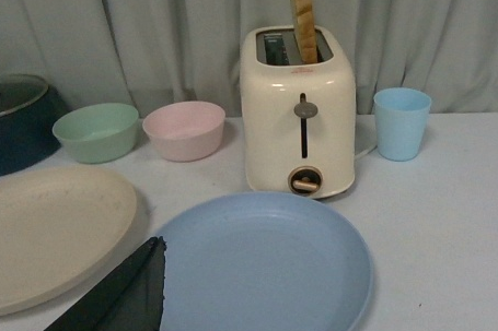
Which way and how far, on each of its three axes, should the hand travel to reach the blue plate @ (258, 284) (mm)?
Left 39 mm; down 258 mm; forward 217 mm.
